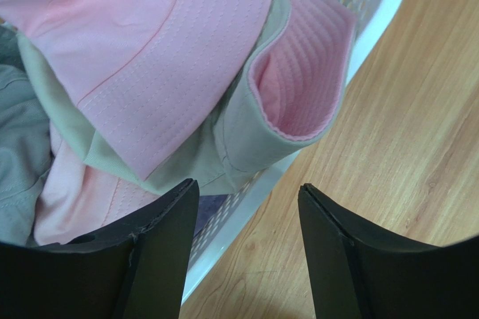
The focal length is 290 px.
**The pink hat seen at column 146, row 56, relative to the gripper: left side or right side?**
For alignment with the pink hat seen at column 146, row 56, the direction of travel is left.

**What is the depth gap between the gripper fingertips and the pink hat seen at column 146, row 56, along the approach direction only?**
The fingertips would come level with the pink hat seen at column 146, row 56 after a forward move of 7.9cm.

